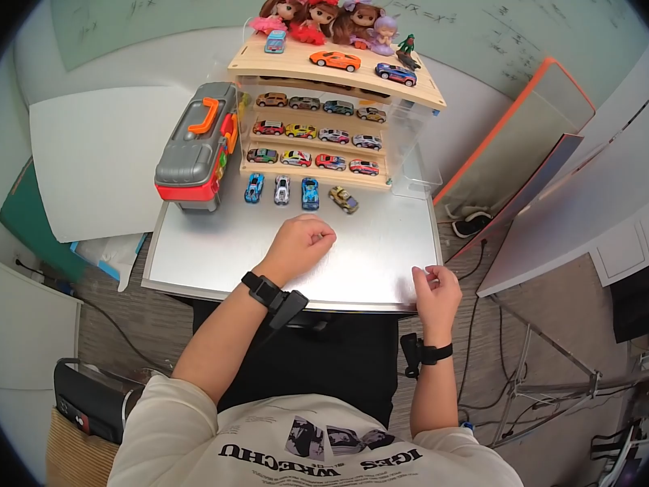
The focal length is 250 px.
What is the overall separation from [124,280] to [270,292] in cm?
114.1

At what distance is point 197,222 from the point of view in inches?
17.09

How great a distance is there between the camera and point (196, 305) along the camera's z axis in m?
0.55

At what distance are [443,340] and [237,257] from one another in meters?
0.39

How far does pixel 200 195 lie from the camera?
35.8 centimetres

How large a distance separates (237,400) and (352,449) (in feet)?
0.82

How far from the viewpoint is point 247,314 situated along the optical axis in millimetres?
344

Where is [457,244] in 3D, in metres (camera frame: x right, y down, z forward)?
(0.813, 0.008, 1.375)

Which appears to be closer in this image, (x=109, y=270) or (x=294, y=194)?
(x=294, y=194)

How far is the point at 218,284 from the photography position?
1.308ft

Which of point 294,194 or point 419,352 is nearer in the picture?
point 419,352

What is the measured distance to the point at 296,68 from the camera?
280 millimetres

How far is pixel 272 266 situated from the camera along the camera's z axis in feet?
1.22

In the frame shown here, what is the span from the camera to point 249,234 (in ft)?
1.46

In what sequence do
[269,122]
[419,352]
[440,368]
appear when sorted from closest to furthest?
1. [440,368]
2. [419,352]
3. [269,122]

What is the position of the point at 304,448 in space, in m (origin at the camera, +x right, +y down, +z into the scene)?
(-0.028, 0.258, 0.235)

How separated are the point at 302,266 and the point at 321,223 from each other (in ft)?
0.26

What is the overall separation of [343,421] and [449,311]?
0.836 feet

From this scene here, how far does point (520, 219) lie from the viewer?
1.46 m

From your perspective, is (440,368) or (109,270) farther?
(109,270)

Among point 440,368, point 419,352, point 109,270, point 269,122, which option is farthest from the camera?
point 109,270

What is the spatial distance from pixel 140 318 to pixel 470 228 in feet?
6.26

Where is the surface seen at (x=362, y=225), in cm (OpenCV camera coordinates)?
(7.5, -3.5, 49.0)
